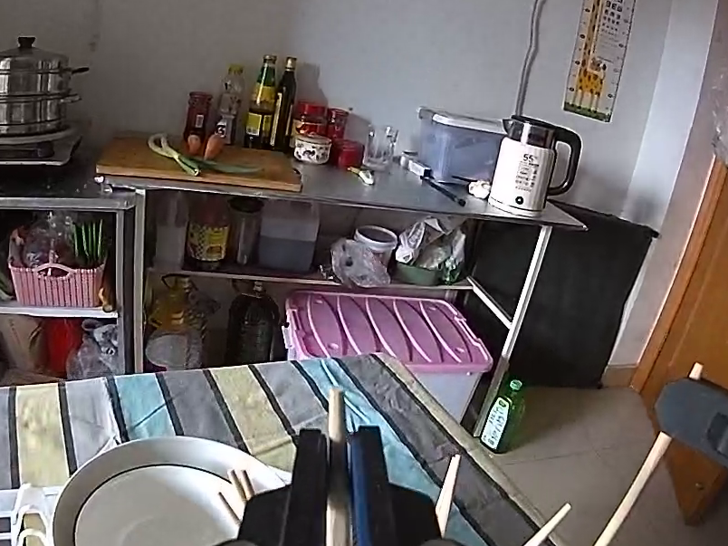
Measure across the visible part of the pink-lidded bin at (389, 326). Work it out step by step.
Real span ≈ 58.8 cm
Opposite edges: (287, 300), (486, 372)
Span in the image = √((486 - 287)² + (372 - 300)²) = 212 px
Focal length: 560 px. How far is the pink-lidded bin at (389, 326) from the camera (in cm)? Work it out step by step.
Depth = focal length · real span / span in the image = 560 · 58.8 / 212 = 155.3 cm
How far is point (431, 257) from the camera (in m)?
1.673
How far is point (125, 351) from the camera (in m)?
1.251
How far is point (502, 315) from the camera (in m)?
1.548
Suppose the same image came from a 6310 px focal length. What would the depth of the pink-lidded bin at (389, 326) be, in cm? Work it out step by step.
Depth = focal length · real span / span in the image = 6310 · 58.8 / 212 = 1750.1 cm
